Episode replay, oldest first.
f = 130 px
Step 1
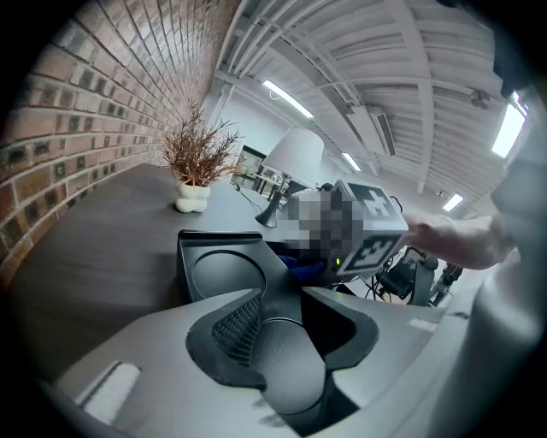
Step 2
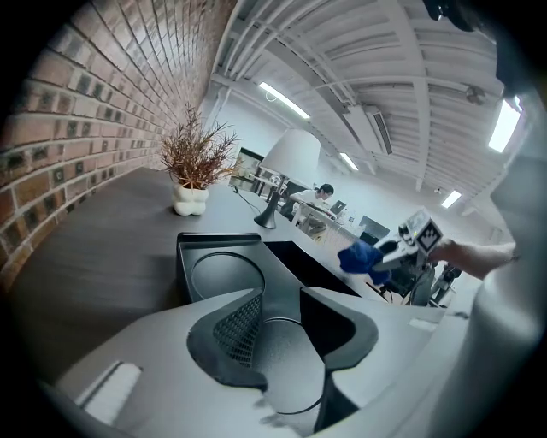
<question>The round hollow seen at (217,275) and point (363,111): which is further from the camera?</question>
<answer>Point (363,111).</answer>
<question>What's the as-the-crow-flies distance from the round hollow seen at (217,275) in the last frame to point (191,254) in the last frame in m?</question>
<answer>Around 0.04 metres.</answer>
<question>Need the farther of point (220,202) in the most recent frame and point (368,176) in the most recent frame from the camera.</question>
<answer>Point (368,176) in the most recent frame.</answer>
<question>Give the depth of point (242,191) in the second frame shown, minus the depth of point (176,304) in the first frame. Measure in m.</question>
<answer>0.76 metres.</answer>
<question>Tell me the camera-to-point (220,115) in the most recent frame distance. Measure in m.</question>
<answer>Around 2.37 metres.</answer>
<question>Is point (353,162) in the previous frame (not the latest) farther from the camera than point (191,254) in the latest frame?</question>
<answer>Yes.</answer>
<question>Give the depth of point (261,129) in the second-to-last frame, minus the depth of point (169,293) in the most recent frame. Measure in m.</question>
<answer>2.75 metres.</answer>
